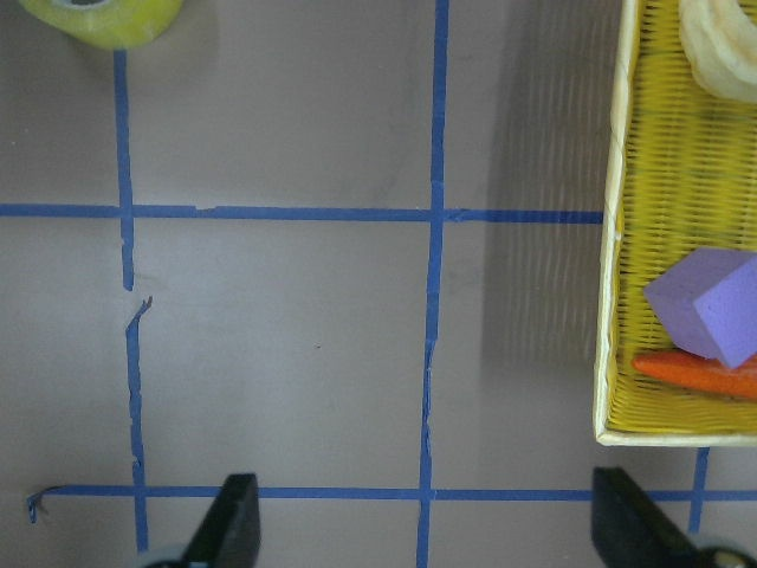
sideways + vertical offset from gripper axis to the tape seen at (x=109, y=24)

It's 19.8 centimetres left and 21.0 centimetres up in the gripper's frame.

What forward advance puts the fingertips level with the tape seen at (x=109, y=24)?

Looks like 23.7 centimetres.

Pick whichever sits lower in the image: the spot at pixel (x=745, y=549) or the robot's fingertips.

In the image, the spot at pixel (x=745, y=549) appears lower than the robot's fingertips.

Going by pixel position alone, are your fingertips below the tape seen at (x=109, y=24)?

Yes.

